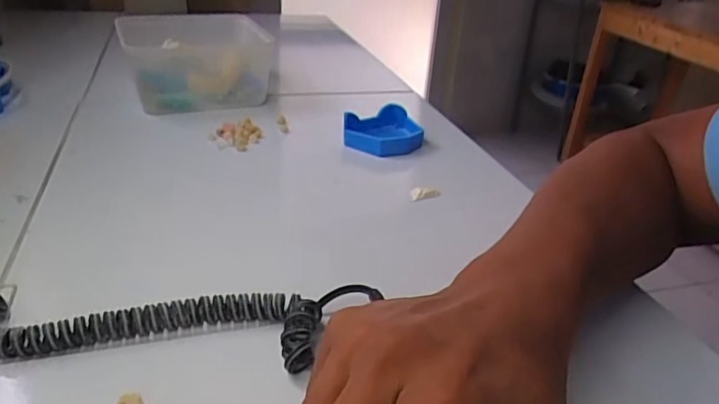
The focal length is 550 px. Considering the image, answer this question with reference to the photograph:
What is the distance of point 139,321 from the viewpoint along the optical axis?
29.8 cm

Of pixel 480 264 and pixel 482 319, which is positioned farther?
pixel 480 264

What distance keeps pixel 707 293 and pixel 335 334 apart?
0.519 metres

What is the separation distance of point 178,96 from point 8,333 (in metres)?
0.352

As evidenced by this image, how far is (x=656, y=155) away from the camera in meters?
0.385

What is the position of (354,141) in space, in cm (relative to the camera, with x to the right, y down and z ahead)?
(-0.5, -5.9, 53.0)

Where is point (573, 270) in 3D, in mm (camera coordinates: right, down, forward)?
(103, 33, 265)

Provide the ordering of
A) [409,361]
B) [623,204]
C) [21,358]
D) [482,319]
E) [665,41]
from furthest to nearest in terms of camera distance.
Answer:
[665,41], [623,204], [21,358], [482,319], [409,361]

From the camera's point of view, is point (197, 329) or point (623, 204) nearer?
point (197, 329)

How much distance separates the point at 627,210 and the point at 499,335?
0.583 feet

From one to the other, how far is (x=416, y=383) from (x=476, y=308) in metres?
0.058

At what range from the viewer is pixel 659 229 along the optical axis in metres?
0.355

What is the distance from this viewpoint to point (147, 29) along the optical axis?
2.111ft

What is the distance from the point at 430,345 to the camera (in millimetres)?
194

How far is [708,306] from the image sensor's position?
58.1cm

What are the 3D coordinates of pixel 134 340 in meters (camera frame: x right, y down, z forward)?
(-0.123, 0.076, 0.300)

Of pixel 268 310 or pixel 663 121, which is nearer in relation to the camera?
pixel 268 310

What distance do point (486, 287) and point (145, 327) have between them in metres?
0.185

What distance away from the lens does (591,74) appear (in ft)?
6.324

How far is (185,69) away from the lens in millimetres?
589

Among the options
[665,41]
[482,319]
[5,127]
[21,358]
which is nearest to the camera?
[482,319]

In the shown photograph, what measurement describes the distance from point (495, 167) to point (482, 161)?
0.68 inches

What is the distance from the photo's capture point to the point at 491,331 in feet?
0.694
